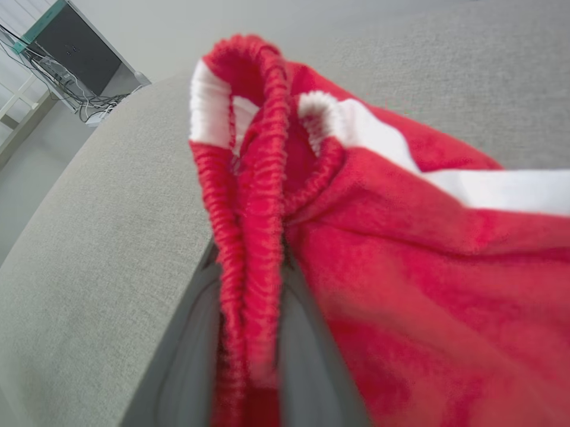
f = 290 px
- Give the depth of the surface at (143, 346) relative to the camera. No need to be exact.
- About 196 mm.
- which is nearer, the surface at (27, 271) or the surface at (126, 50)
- The surface at (27, 271).
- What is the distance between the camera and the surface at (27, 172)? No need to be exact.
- About 1781 mm.
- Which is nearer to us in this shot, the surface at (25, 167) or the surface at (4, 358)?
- The surface at (4, 358).
